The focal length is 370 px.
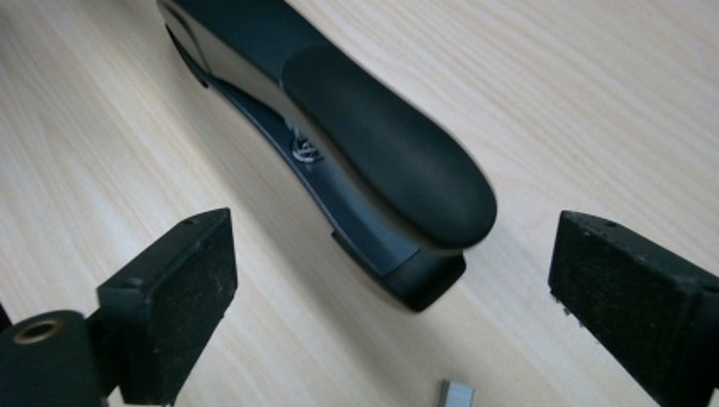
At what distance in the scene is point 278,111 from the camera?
0.505 ft

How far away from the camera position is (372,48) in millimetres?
251

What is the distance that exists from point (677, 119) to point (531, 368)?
186 mm

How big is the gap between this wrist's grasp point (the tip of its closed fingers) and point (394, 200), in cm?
0.8

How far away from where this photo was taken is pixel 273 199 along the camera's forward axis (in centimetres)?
21.5

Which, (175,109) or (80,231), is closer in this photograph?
(80,231)

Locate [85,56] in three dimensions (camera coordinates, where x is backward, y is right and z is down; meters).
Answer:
(-0.248, -0.186, -0.099)

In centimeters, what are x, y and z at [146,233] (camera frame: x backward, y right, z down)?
(-20.9, -12.1, 1.7)

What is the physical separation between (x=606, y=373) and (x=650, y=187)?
113 millimetres

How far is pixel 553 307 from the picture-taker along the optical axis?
0.644 ft

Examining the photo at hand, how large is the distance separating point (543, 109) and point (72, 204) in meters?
0.294

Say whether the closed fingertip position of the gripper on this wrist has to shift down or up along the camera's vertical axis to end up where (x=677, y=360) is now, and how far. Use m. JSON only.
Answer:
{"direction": "down", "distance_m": 0.020}

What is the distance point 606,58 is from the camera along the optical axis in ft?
0.818

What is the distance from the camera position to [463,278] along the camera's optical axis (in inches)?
7.92

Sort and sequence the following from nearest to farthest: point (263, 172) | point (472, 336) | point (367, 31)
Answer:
point (472, 336) → point (263, 172) → point (367, 31)

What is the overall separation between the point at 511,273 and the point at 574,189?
0.067 m

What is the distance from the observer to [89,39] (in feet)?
0.830

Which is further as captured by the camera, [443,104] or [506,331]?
[443,104]

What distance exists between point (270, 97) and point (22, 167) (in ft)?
0.600

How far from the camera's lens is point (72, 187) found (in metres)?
0.218

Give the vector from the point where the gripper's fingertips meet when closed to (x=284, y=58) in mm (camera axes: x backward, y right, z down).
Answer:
(-27, -37, -62)

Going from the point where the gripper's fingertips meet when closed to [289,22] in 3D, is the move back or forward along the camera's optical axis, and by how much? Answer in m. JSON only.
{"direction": "forward", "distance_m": 0.036}

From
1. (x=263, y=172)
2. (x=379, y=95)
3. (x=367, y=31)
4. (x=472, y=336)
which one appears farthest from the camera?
(x=367, y=31)

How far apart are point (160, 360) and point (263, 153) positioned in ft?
0.567

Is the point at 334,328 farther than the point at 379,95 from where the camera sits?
Yes

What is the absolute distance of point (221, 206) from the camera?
0.214 meters

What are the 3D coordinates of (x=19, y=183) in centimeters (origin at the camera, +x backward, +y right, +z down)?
(-21.9, -20.3, -1.1)
